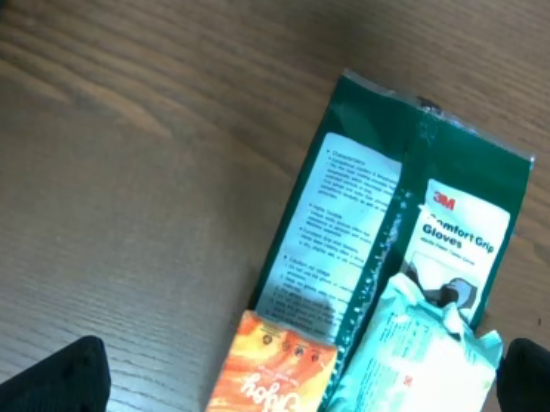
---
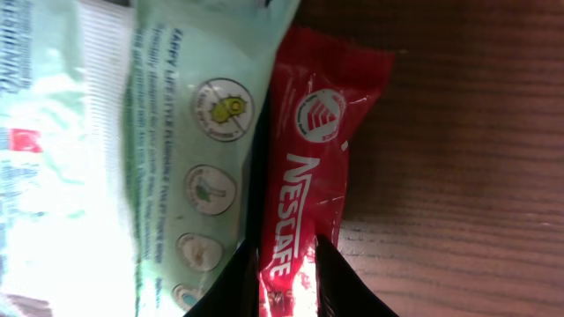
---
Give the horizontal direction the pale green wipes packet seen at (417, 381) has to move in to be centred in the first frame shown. left
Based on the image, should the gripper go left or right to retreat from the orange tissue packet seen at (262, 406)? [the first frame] right
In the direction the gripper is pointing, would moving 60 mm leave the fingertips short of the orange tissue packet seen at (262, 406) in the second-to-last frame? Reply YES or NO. YES
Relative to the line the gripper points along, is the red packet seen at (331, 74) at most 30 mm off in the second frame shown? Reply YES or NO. NO
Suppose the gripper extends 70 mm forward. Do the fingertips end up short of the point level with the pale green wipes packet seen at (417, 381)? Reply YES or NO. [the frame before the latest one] YES
